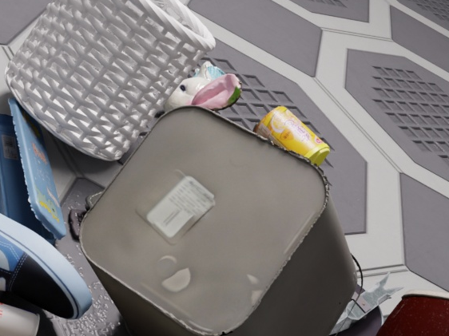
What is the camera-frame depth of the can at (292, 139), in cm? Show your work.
Edges: (263, 117), (329, 154)
Real size parallel to the image plane ≈ 11.4 cm
Size in the image = √((329 - 263)² + (154 - 117)²) = 76 px
Focal length ≈ 730 px
Depth = focal length · real size / size in the image = 730 · 11.4 / 76 = 109.5 cm
